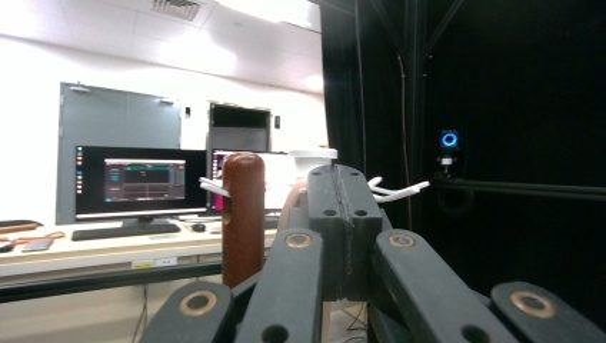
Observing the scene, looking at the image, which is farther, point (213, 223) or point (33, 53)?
point (33, 53)

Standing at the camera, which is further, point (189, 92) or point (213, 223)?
point (189, 92)

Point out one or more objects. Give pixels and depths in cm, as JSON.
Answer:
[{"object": "desk", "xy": [86, 250], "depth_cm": 111.8}, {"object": "keyboard", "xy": [125, 230], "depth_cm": 139.7}]

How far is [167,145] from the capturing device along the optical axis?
3.854 m

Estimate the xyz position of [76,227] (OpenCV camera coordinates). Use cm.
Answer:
(-104.4, 25.8, 141.2)

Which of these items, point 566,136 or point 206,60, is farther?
point 206,60

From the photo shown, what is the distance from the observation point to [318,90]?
16.107ft

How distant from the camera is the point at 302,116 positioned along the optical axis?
4.853m

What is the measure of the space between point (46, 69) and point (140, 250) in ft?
10.775

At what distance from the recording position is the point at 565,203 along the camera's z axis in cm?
101.8

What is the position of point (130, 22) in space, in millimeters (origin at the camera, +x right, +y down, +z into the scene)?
(-1739, -1506, 3093)

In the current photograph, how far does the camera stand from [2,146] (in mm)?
3052

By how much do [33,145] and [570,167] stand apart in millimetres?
4272

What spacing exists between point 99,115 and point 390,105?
3.468 m

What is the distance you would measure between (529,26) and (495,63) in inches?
6.00

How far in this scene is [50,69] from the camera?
10.810 feet

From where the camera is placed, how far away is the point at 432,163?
1.432 metres

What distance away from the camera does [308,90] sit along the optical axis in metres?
4.897
